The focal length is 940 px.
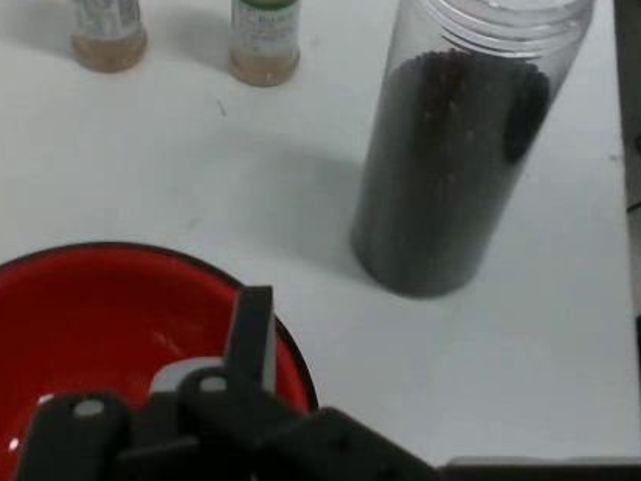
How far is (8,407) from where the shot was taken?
1.182 feet

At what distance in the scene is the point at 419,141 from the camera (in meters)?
0.344

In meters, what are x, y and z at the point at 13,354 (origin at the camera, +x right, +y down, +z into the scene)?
(-0.116, 0.043, 0.360)

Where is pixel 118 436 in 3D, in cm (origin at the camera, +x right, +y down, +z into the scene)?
(-2.6, 2.6, 12.5)

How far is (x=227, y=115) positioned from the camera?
1.562ft

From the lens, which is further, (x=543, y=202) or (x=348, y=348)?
(x=543, y=202)

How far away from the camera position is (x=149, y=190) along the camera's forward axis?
0.448 meters

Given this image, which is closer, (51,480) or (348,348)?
(51,480)

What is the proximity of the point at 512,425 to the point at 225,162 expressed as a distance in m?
0.183

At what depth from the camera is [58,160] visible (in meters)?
0.452

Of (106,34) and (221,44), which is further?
(221,44)

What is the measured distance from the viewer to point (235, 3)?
453 mm

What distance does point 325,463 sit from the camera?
11.0 cm

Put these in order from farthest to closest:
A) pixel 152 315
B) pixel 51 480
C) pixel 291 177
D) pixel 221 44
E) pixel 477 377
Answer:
pixel 221 44
pixel 291 177
pixel 477 377
pixel 152 315
pixel 51 480

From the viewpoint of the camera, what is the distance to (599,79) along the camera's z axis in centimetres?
50.6

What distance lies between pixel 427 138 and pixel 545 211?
0.140 metres

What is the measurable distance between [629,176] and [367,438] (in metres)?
1.123

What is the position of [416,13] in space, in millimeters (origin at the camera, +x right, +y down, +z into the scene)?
(31, -74, 302)

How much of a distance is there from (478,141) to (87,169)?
0.205 metres

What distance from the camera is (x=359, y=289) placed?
1.403ft

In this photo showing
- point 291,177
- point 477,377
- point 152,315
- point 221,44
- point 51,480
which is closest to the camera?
point 51,480

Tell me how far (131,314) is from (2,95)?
167mm

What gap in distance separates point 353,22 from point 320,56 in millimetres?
33
